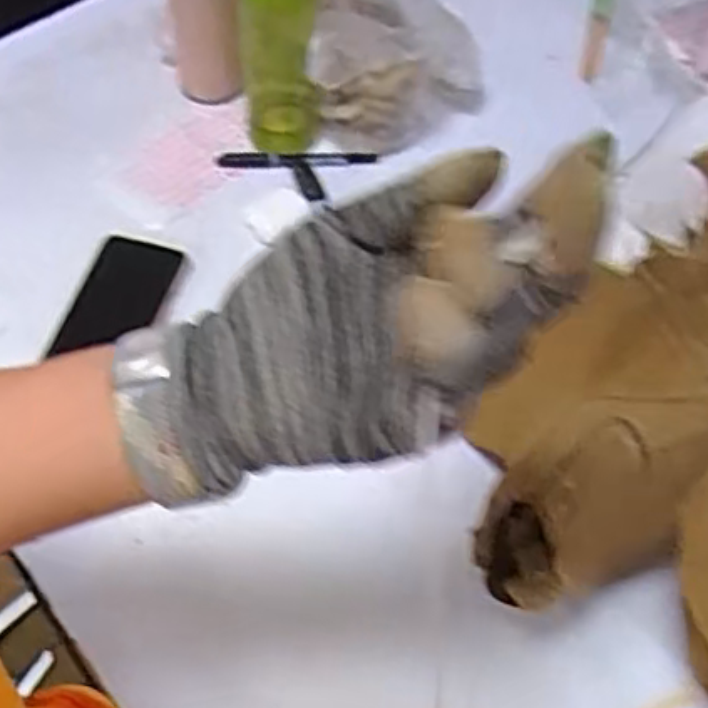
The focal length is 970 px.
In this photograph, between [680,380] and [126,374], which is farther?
[680,380]

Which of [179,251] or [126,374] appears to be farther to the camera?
[179,251]

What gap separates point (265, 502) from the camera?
0.745 m

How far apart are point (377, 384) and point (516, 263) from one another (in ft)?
0.191

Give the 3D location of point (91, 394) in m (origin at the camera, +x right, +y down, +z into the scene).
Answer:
(-0.100, 0.016, 0.359)

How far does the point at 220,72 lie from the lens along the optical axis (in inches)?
36.55

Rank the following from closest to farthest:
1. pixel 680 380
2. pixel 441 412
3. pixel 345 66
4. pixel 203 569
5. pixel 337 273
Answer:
pixel 441 412 < pixel 337 273 < pixel 680 380 < pixel 203 569 < pixel 345 66

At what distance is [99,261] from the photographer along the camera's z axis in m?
0.838

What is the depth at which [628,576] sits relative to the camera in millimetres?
655

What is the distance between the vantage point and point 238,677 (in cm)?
62.8

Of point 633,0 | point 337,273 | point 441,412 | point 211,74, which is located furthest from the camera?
point 633,0

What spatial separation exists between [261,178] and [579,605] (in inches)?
18.58

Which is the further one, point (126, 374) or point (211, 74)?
point (211, 74)

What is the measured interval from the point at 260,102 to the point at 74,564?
47.3 centimetres

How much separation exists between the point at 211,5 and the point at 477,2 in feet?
0.982

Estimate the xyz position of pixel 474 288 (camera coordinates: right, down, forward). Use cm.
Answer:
(3.4, -1.7, 29.2)

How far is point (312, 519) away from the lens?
2.422 feet

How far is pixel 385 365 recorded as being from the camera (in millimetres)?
335

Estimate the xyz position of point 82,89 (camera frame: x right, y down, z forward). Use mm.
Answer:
(-269, -253, 976)

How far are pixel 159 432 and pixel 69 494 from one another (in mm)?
46

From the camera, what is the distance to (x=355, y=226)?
35.0 centimetres

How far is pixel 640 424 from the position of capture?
1.878 ft

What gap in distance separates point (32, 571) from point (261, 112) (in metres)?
0.481
